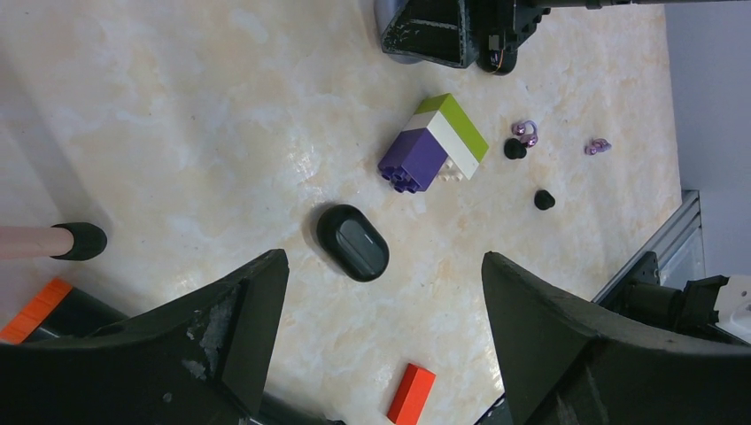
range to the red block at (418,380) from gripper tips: 22.8 cm
